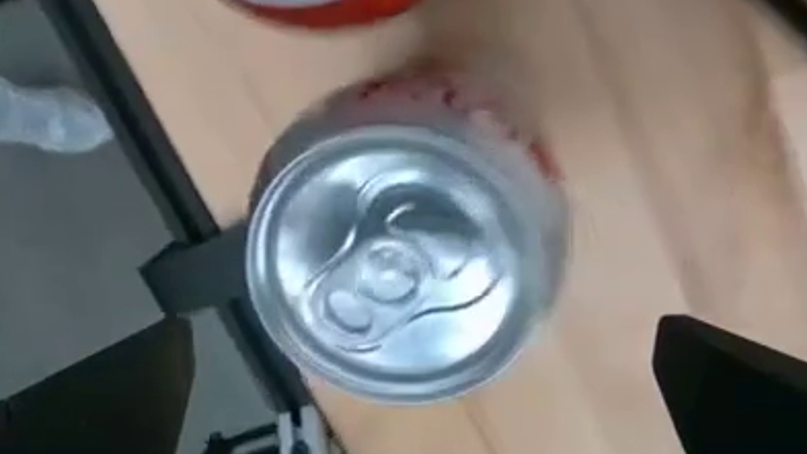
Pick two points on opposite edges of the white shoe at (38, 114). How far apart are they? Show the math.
True size ≈ 9.4 cm
Edges: (35, 146), (41, 89)
Size in the image = √((41 − 35)² + (146 − 89)²) = 57 px
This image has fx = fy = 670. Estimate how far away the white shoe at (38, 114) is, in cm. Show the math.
Depth = focal length × true size ÷ size in the image = 670 × 9.4 ÷ 57 = 110.5 cm
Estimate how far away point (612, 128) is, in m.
0.218
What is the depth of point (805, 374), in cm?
8.0
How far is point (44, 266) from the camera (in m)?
1.293
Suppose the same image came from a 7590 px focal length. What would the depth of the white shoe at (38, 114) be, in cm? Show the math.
Depth = focal length × true size ÷ size in the image = 7590 × 9.4 ÷ 57 = 1251.7 cm
